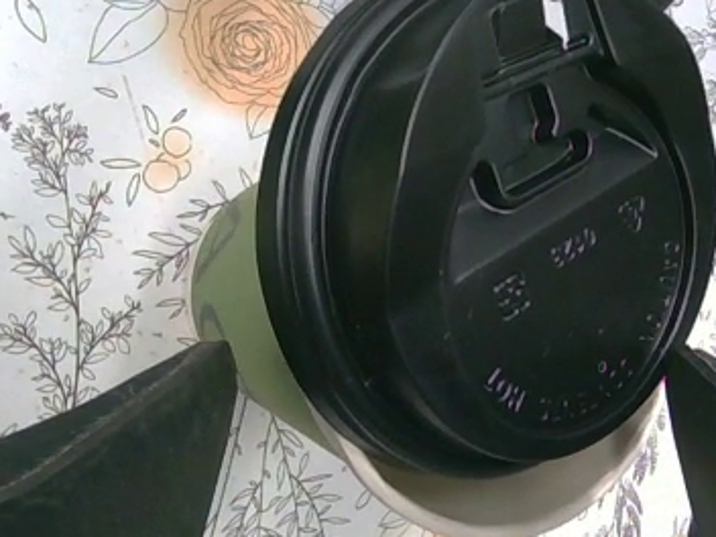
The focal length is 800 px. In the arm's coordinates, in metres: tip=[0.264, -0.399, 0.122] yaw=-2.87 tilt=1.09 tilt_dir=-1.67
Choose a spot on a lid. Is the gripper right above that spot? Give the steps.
Lid: pixel (489, 218)
Going straight down, the gripper lands at: (450, 364)
Gap right in the image ≈ -0.016 m, ignoring height (the point only appears right of the landing spot because of the viewpoint)
Gap up in the image ≈ 0.021 m
Image right, in the arm's axes = (cos(yaw), sin(yaw)) = (cos(-2.87), sin(-2.87)) = (-0.963, -0.268)
Image up, in the arm's axes = (-sin(yaw), cos(yaw)) = (0.268, -0.963)
Move = gap right × image right + gap up × image up = -0.016 × (-0.963, -0.268) + 0.021 × (0.268, -0.963) = (0.021, -0.016) m
New position = tip + move = (0.264, -0.399) + (0.021, -0.016) = (0.285, -0.415) m
Distance to move = √(0.021² + (-0.016)²) = 0.026 m
Lined up (within 0.02 m)? 0.026 ≥ 0.02, so no
